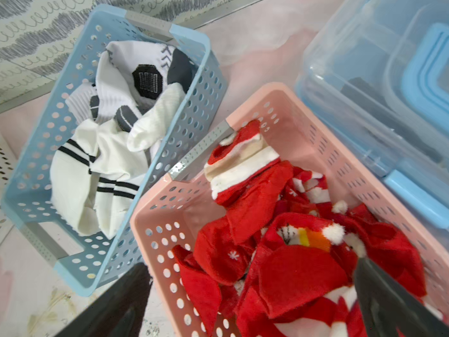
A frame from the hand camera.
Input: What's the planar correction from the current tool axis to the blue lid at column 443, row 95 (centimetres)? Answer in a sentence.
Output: To line the gripper up with the blue lid at column 443, row 95 in its own frame, it should move 11.8 cm right and 5.7 cm up.
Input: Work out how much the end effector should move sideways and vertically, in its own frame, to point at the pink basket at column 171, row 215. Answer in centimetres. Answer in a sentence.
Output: Aligning the claw with the pink basket at column 171, row 215 in the gripper's frame takes 10.0 cm left and 10.3 cm down.
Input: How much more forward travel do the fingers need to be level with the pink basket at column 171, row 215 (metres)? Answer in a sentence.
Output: The pink basket at column 171, row 215 lies ahead of the gripper tips, along the gripper axis, by 0.147 m.
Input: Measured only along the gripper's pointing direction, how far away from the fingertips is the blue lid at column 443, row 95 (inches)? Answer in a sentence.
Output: Ignoring sideways offset, the blue lid at column 443, row 95 is ahead of the fingertips along the gripper's axis by 2.8 in.
